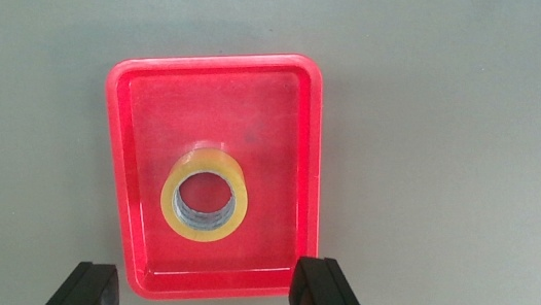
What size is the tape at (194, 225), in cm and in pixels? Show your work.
True size ≈ 11.9 cm
Edges: (204, 148), (204, 241)
Size in pixels = 241 - 148 = 93 px
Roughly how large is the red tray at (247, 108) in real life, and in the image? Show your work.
True size ≈ 33.3 cm
Edges: (213, 56), (220, 296)
Size in pixels = √((220 - 213)² + (296 - 56)²) = 240 px
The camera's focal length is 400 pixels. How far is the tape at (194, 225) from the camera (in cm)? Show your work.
Depth = focal length × true size / size in pixels = 400 × 11.9 / 93 = 51.2 cm
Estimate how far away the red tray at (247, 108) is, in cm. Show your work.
Depth = focal length × true size / size in pixels = 400 × 33.3 / 240 = 55.5 cm
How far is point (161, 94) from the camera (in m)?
0.51
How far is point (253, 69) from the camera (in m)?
0.50
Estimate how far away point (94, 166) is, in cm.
54.0
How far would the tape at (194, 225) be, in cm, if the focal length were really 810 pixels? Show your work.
Depth = focal length × true size / size in pixels = 810 × 11.9 / 93 = 103.6 cm
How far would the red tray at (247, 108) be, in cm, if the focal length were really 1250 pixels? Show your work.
Depth = focal length × true size / size in pixels = 1250 × 33.3 / 240 = 173.4 cm
